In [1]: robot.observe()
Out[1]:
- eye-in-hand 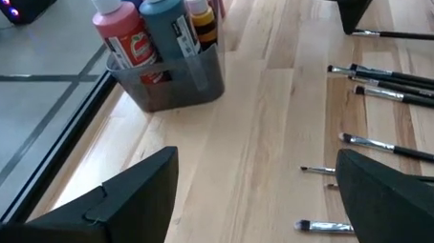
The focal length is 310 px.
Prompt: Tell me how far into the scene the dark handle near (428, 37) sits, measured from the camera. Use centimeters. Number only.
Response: 38.6

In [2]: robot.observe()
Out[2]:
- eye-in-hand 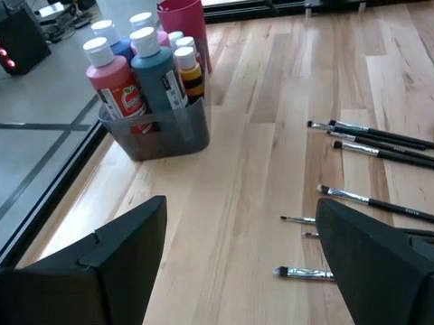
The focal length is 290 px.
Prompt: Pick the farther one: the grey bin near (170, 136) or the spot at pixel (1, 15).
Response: spot at pixel (1, 15)

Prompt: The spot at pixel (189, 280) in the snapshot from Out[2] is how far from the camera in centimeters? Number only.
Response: 28.8

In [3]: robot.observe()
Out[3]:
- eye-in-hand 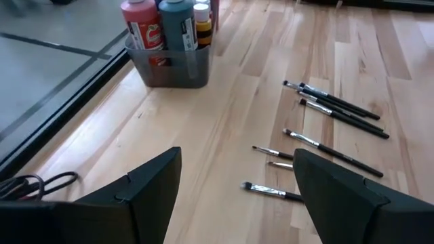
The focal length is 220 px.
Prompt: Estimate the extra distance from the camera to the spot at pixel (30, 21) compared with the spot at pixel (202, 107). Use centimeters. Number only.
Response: 213.0

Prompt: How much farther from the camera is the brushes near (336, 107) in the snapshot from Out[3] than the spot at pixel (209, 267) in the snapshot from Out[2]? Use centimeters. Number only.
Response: 6.4

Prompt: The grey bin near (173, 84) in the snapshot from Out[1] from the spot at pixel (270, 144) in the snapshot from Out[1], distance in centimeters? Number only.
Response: 14.2

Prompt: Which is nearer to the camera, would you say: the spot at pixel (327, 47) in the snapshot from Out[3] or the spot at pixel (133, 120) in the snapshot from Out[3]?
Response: spot at pixel (133, 120) in the snapshot from Out[3]

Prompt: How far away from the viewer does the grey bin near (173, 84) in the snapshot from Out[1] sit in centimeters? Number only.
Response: 38.7

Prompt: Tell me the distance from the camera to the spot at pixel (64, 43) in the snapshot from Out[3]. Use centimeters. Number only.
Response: 218.1

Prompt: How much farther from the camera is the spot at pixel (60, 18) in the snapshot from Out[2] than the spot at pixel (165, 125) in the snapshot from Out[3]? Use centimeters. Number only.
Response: 339.1

